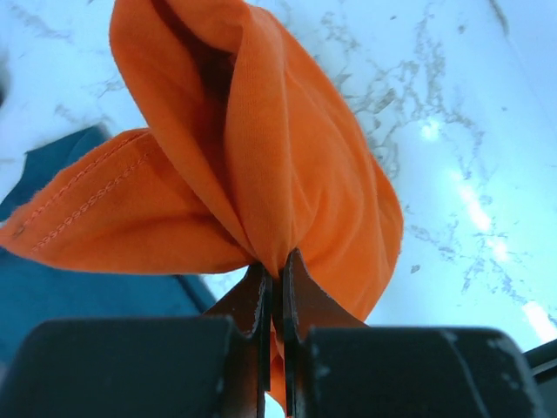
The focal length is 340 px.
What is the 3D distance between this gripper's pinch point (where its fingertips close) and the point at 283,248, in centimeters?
2.4

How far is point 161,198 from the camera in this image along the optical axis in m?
0.136

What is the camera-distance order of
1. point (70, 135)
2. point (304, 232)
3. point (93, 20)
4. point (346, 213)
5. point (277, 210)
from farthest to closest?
point (70, 135) → point (93, 20) → point (346, 213) → point (304, 232) → point (277, 210)

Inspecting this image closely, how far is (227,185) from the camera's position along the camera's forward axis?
128 millimetres

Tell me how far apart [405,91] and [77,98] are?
0.323 metres

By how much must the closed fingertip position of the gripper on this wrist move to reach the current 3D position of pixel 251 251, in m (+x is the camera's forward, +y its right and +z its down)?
(-0.020, -0.010, -0.003)

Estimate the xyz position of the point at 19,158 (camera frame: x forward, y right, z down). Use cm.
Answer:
(36.6, -28.6, -5.7)

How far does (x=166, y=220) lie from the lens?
0.139 metres

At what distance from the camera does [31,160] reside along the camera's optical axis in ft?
1.149

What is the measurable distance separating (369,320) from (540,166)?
221 millimetres

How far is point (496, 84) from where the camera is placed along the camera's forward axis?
0.301 m

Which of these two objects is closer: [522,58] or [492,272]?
[522,58]

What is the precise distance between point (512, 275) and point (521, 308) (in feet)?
0.127

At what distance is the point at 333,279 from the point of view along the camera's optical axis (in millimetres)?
183

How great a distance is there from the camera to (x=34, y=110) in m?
0.352

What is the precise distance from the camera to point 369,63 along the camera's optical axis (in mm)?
309

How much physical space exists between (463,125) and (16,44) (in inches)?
17.43

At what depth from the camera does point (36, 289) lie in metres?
0.368

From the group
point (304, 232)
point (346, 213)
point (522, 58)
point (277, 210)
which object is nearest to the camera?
point (277, 210)

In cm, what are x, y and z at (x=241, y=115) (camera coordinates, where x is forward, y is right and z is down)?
(12.0, -1.5, -3.3)

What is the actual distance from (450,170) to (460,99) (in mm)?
64

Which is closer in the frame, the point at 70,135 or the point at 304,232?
the point at 304,232

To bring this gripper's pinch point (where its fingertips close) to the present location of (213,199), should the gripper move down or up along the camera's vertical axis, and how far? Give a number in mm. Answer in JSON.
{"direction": "up", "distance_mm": 22}

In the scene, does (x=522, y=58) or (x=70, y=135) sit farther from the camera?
(x=70, y=135)

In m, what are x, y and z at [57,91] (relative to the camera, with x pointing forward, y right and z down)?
(0.345, -0.230, -0.122)

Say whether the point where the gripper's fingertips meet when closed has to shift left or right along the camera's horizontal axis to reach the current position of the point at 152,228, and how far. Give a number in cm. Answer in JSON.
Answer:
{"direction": "left", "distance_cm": 5.1}

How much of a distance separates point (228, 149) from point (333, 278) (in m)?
0.095
